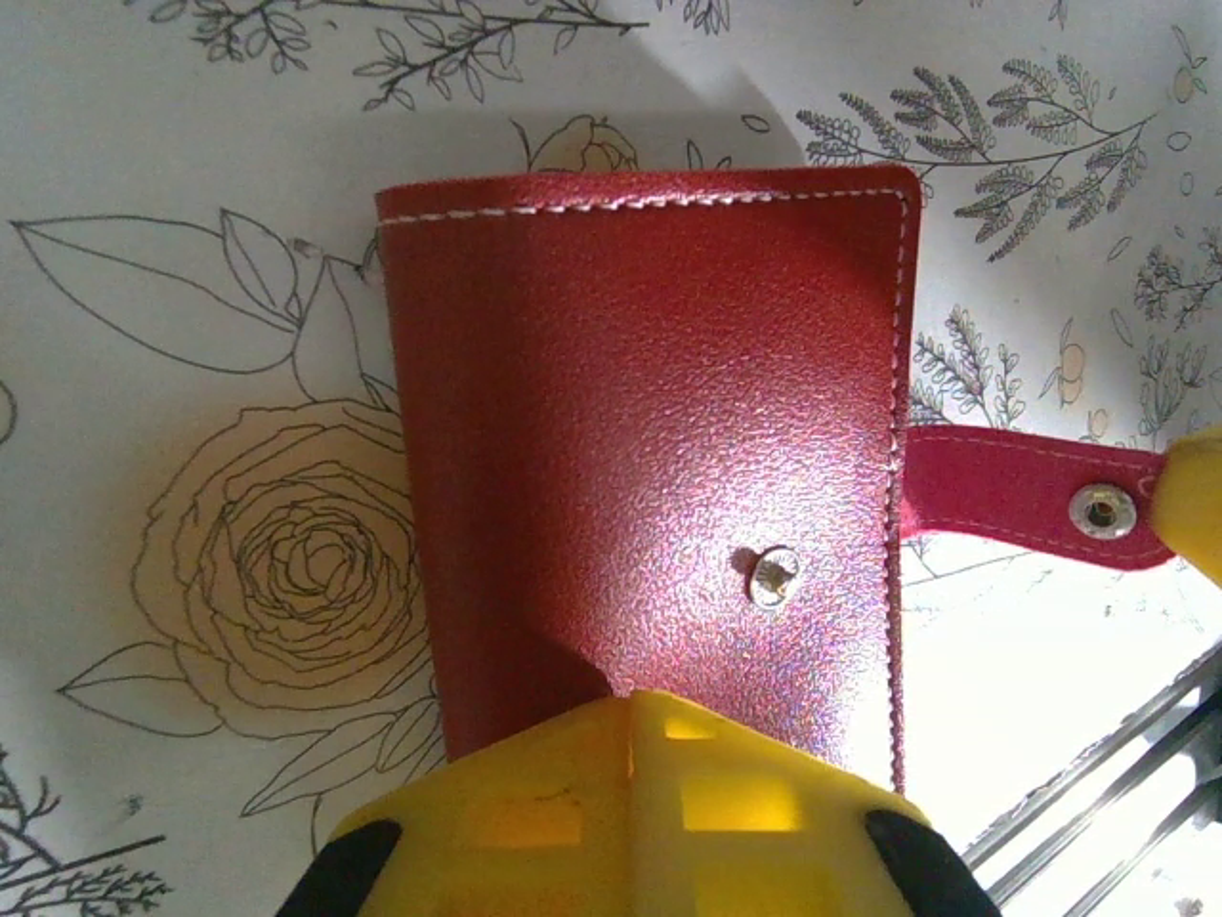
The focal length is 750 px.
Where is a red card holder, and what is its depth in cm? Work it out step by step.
Pixel: (655, 363)
Edges: (632, 689), (650, 175)
Apparent size = √((650 − 632)² + (689 − 175)²) = 514 px
Real size ≈ 6.0 cm
Distance = focal length × real size / apparent size = 750 × 6.0 / 514 = 8.8 cm
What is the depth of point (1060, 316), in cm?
16.0
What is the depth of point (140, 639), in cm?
7.9
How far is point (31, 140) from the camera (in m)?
0.069
